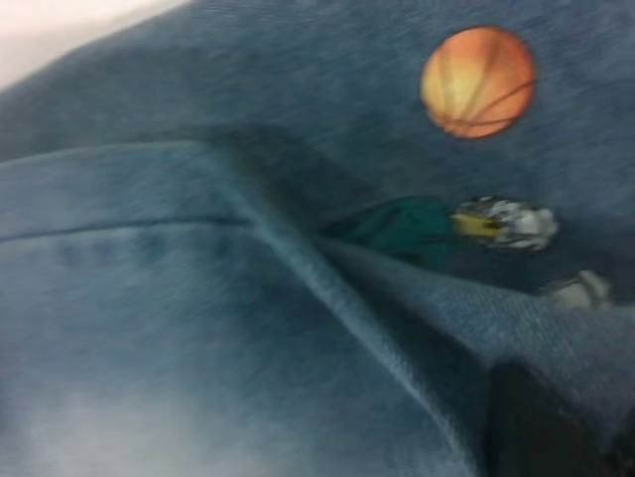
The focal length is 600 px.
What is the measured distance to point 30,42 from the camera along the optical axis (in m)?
0.246

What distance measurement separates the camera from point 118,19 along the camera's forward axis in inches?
8.82

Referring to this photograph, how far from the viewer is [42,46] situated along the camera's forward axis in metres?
0.243

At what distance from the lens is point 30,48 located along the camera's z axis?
0.246 meters
